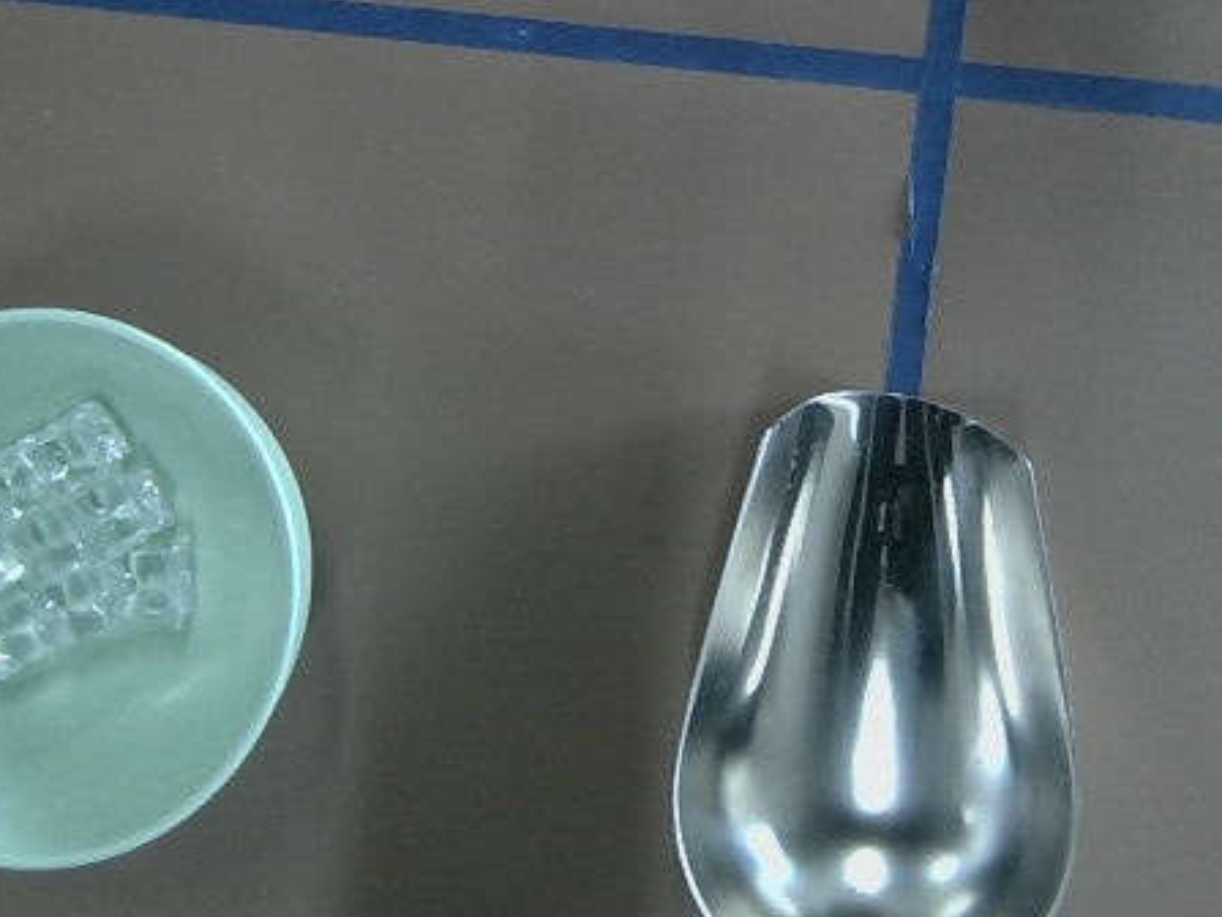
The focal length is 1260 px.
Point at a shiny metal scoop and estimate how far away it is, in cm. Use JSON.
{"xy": [874, 749], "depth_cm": 31.6}
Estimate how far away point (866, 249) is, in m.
0.351
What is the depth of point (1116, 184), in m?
0.347
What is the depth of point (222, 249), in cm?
36.7
